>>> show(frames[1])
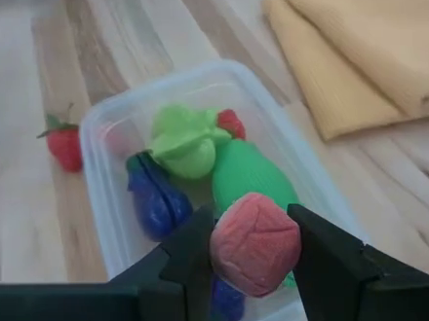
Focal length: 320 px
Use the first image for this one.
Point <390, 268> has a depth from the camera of 6.2 cm.
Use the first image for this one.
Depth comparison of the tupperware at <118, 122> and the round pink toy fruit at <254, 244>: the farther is the tupperware.
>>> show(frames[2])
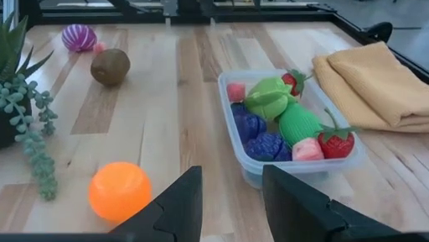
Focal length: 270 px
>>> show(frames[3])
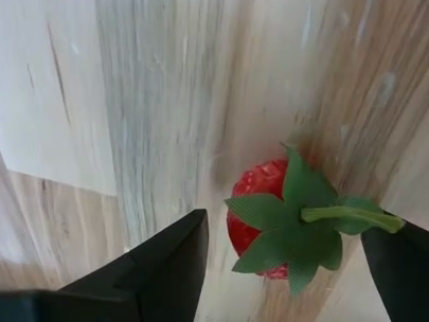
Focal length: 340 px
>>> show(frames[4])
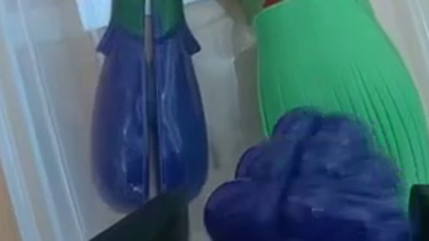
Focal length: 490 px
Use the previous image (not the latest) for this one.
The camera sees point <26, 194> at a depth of 14.4 cm.
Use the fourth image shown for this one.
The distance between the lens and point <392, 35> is 17.8 cm.
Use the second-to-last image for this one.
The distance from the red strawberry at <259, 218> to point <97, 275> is 3.7 cm.
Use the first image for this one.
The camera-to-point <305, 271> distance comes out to 8.4 cm.
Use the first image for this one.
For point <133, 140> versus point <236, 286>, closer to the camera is point <236, 286>.
